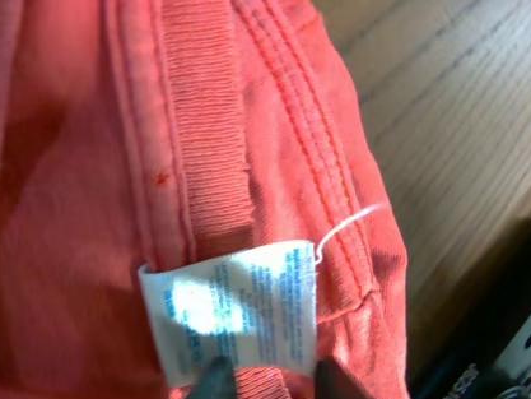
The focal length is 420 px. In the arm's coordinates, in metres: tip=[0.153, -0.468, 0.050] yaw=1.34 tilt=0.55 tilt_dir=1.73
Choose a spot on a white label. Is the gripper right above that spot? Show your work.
White label: pixel (231, 305)
Where the gripper would land: (271, 376)
Offset right in the picture ~ -0.010 m
Offset up in the picture ~ 0.019 m
Picture right, in the arm's axes = (cos(yaw), sin(yaw)) = (cos(1.34), sin(1.34)) = (0.229, 0.973)
Picture up, in the arm's axes = (-sin(yaw), cos(yaw)) = (-0.973, 0.229)
Move = offset right * picture right + offset up * picture up = -0.010 * (0.229, 0.973) + 0.019 * (-0.973, 0.229) = (-0.021, -0.005) m
Target = tip + move = (0.153, -0.468) + (-0.021, -0.005) = (0.132, -0.473) m
Distance to move = sqrt((-0.021)**2 + (-0.005)**2) = 0.022 m
Lined up (within 0.02 m)? 0.022 >= 0.02, so no
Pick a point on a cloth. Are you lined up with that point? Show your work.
Cloth: pixel (107, 135)
Where the gripper would land: (271, 376)
Offset right in the picture ~ -0.029 m
Offset up in the picture ~ 0.054 m
Picture right, in the arm's axes = (cos(yaw), sin(yaw)) = (cos(1.34), sin(1.34)) = (0.229, 0.973)
Picture up, in the arm's axes = (-sin(yaw), cos(yaw)) = (-0.973, 0.229)
Move = offset right * picture right + offset up * picture up = -0.029 * (0.229, 0.973) + 0.054 * (-0.973, 0.229) = (-0.059, -0.016) m
Target = tip + move = (0.153, -0.468) + (-0.059, -0.016) = (0.094, -0.484) m
Distance to move = sqrt((-0.059)**2 + (-0.016)**2) = 0.061 m
Lined up (within 0.02 m)? 0.061 >= 0.02, so no
